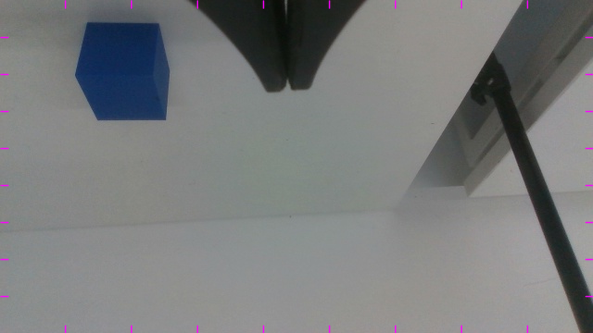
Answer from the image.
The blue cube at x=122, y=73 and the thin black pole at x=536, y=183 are 380 millimeters apart.
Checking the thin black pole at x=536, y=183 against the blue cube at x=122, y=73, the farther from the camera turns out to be the thin black pole.
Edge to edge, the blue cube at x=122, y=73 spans 67 millimeters.
